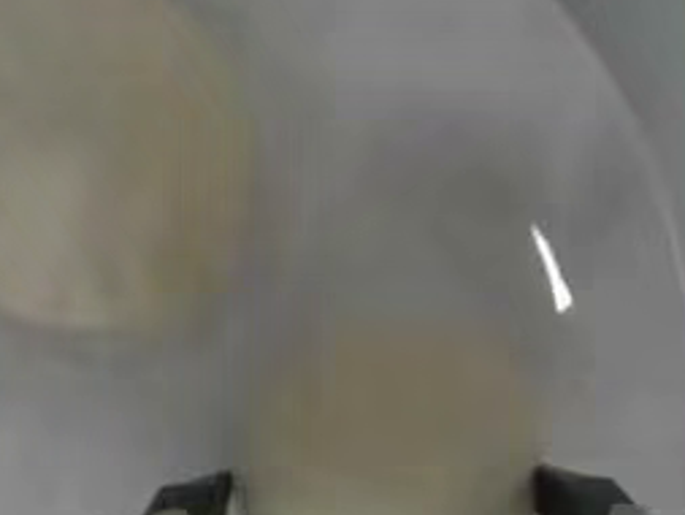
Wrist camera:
Along the viewing direction, how far away is pixel (580, 323)?
A) 11.1 centimeters
B) 24.5 centimeters
C) 5.1 centimeters
D) 53.8 centimeters
Answer: B
What's the distance to pixel (247, 1) from the camera position?
A) 83.6 centimeters
B) 43.4 centimeters
C) 22.5 centimeters
D) 161.2 centimeters
Answer: C
From pixel (196, 163), how far is pixel (586, 245)?
A) 7.1 centimeters
B) 10.6 centimeters
Answer: B
